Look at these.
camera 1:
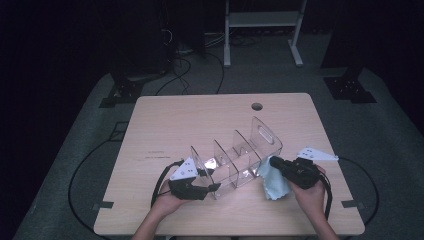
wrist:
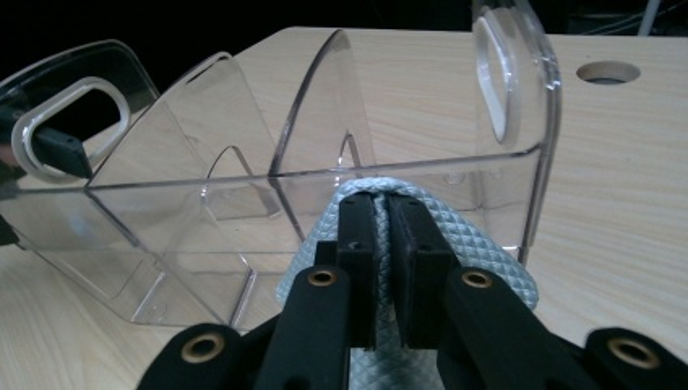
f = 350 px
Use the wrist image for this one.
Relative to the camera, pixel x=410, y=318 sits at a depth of 2.9 in.
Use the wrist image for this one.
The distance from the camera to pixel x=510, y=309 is 2.3 in.
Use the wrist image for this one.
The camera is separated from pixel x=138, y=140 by 7.6 in.
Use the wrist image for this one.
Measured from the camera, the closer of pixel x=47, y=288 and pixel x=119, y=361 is pixel x=119, y=361.
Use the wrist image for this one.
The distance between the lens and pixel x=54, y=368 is 9.0 in.
